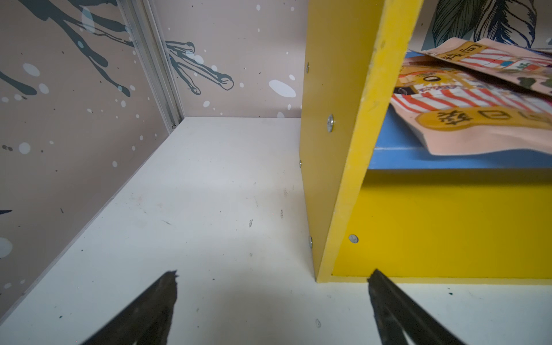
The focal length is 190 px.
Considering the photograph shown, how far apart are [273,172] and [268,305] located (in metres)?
0.17

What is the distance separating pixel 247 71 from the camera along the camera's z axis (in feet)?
1.43

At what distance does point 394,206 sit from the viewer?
23.3 centimetres

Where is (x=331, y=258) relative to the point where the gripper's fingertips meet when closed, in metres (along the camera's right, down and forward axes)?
(0.048, 0.018, 0.063)

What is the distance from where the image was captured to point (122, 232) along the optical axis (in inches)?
9.14

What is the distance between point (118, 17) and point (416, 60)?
468 millimetres

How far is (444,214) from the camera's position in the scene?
22.4 cm

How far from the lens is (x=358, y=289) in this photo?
7.04 inches

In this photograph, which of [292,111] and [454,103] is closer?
[454,103]

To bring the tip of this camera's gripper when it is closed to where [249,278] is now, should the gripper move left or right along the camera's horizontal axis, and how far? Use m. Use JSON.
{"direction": "left", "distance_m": 0.023}

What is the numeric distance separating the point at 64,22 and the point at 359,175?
41.8 centimetres

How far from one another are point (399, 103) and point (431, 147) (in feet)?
0.17

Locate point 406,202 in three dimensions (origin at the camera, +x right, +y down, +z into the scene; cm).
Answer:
(16.3, 3.9, 23.7)

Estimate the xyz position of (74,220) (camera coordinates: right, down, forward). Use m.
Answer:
(-0.290, 0.072, 0.283)

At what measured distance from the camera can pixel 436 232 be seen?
0.684ft

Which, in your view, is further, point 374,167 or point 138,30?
point 138,30

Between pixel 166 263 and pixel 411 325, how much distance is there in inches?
8.40

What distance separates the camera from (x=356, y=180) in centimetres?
10.6

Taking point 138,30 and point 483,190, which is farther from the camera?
point 138,30

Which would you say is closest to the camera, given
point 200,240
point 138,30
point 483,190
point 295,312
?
point 295,312

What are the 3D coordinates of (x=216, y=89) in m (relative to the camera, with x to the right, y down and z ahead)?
(-0.133, -0.176, 0.461)

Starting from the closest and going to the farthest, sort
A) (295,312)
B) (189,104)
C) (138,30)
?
(295,312), (138,30), (189,104)

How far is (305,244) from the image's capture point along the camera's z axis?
210mm

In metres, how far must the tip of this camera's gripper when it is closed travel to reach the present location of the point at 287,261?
0.11

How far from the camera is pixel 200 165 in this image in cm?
32.1

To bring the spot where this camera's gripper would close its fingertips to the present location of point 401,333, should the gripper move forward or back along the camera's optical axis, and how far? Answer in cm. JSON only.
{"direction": "back", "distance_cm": 1.7}

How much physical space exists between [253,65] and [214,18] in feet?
0.35
